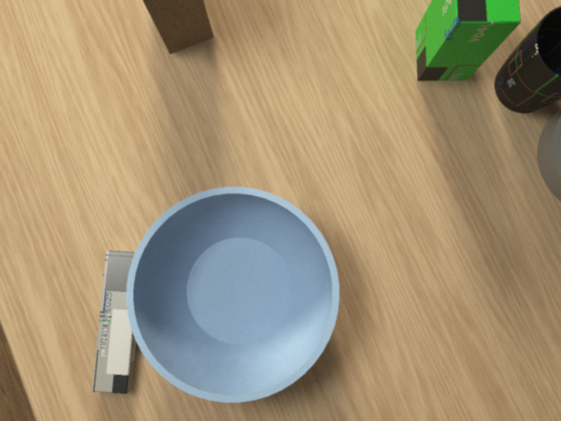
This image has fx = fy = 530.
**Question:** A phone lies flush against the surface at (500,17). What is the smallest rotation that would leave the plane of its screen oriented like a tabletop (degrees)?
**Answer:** 2 degrees

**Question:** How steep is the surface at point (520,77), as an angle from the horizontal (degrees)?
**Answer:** 87 degrees

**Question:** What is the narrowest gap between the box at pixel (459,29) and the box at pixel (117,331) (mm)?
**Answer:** 260 mm

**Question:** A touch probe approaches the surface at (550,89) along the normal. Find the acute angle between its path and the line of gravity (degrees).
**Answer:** 88 degrees

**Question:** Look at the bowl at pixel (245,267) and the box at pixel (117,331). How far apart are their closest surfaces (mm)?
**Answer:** 18 mm

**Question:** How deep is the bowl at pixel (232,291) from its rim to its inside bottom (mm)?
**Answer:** 54 mm

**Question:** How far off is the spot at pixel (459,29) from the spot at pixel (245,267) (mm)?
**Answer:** 227 mm

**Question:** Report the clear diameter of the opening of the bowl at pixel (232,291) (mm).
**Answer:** 134 mm

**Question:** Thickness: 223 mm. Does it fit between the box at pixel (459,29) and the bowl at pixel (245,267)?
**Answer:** No

